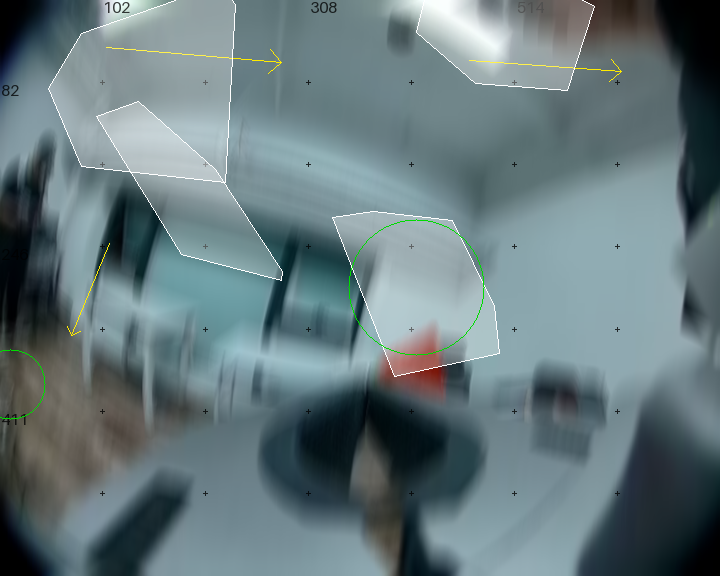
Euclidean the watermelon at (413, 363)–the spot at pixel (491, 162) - 9.0 feet
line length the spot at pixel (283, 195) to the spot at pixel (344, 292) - 3.7 feet
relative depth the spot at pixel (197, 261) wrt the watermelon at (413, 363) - 4.7 feet
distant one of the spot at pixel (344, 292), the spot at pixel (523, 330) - the spot at pixel (344, 292)
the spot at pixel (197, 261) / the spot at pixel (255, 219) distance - 2.5 feet
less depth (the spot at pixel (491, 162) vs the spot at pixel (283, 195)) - the spot at pixel (283, 195)
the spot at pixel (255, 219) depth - 5.4 feet
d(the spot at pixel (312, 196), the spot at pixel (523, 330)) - 6.7 feet
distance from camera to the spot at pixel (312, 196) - 4.9 feet
